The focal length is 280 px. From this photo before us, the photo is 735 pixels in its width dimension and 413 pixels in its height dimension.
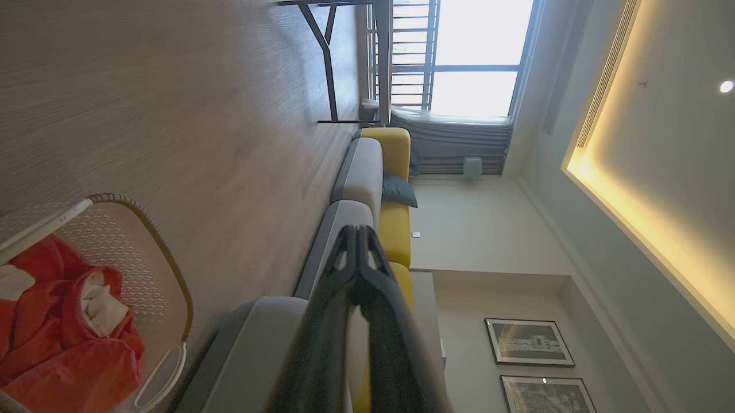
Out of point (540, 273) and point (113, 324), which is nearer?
point (113, 324)

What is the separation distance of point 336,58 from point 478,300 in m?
2.441

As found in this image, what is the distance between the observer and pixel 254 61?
977 millimetres

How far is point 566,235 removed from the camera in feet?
9.126

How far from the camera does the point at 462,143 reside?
3.699 m

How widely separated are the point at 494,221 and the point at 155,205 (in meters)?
3.132

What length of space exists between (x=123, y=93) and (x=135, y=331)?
1.401ft

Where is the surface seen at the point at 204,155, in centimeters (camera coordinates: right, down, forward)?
(-42.3, -11.3, 73.6)

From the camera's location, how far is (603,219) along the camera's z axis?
2.321 metres

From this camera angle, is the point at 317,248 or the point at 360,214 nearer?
the point at 317,248

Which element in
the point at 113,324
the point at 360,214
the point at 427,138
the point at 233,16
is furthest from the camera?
the point at 427,138

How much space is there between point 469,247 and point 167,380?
2.712 meters

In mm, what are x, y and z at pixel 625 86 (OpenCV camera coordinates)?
(2085, -892, 2158)

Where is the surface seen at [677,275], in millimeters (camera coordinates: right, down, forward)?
(1927, 481, 1627)

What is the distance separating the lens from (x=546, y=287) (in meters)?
2.546

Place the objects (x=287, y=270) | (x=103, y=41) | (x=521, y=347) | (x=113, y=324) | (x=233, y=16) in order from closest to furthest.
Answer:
(x=113, y=324) → (x=103, y=41) → (x=233, y=16) → (x=287, y=270) → (x=521, y=347)

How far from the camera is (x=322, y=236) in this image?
167.7cm

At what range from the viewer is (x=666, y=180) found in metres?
1.814

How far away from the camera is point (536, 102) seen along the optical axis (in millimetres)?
3275

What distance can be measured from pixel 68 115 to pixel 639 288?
2.991 metres

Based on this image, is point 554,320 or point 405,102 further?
point 405,102

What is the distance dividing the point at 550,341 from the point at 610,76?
2.270 metres

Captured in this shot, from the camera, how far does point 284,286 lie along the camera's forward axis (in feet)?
4.188
